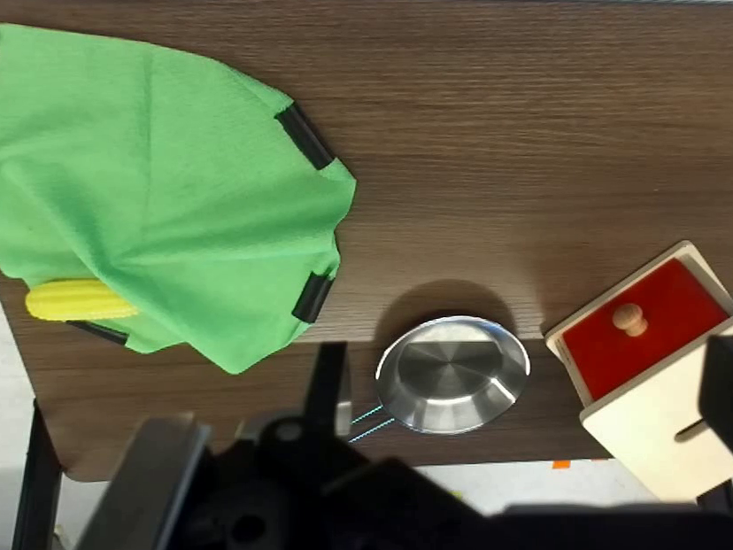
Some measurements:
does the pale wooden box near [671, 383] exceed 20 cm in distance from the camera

Yes

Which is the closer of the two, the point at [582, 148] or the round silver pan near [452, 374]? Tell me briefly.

That's the point at [582, 148].

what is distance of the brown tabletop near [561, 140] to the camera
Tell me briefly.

Approximately 46.2 cm.

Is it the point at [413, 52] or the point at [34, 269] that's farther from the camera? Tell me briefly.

I think the point at [34, 269].

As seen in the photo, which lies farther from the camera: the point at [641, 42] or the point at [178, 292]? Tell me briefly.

I think the point at [178, 292].

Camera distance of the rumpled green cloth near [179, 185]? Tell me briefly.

The camera is 47.6 cm from the rumpled green cloth near [179, 185].

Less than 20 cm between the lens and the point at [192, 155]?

No

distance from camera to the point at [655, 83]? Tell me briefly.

The camera is 43.9 cm from the point at [655, 83].

